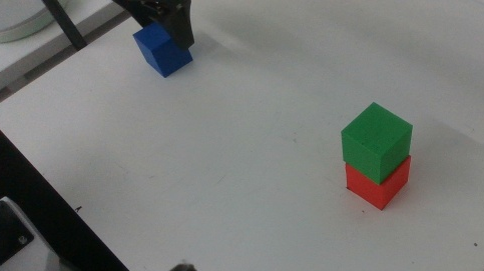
From the camera's viewpoint, would 'go right of the blue cube seen at 167,58' be a good hint for finding the green cube seen at 377,135? Yes.
If a second camera were placed far out along the first camera's view direction, facing back at it, which object would it see as more distant, the green cube seen at 377,135 or the blue cube seen at 167,58? The green cube.
Slicing the image top to bottom at a point between the green cube seen at 377,135 and the blue cube seen at 167,58, would the green cube seen at 377,135 be in the right or left half? Right.
